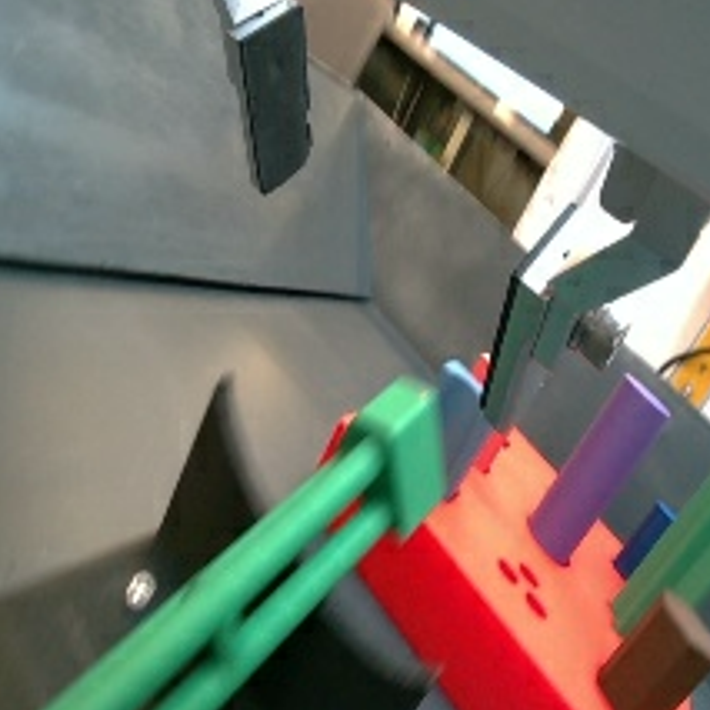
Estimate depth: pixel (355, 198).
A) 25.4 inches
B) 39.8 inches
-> A)
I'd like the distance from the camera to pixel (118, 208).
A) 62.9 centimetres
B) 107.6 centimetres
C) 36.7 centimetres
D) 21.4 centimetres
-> C)
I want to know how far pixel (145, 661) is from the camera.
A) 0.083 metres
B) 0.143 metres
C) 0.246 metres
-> B)
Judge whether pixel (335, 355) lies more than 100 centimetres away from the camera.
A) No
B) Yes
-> A)
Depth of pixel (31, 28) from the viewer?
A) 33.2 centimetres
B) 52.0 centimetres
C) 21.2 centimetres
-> A)
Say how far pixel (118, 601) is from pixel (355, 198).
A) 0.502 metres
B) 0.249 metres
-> A)
